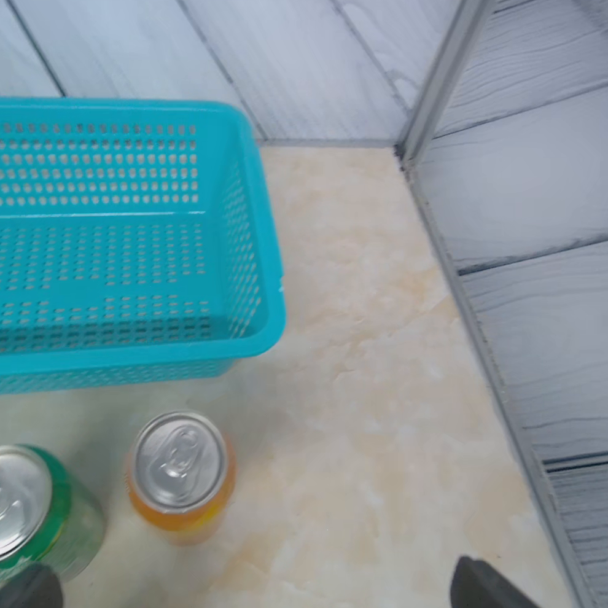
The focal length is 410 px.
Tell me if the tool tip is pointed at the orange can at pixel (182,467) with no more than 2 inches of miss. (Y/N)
N
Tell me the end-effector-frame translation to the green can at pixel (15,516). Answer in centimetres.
Measured from the fingertips in the gripper's frame, the green can at pixel (15,516) lies 12.2 centimetres to the left, 7.8 centimetres down and 8.2 centimetres forward.
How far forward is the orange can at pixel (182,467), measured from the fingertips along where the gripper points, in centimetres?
10.7 centimetres more.
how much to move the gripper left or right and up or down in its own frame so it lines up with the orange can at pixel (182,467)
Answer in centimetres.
It's 4.2 centimetres to the left and 7.2 centimetres down in the gripper's frame.
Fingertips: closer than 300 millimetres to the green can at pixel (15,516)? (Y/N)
Y
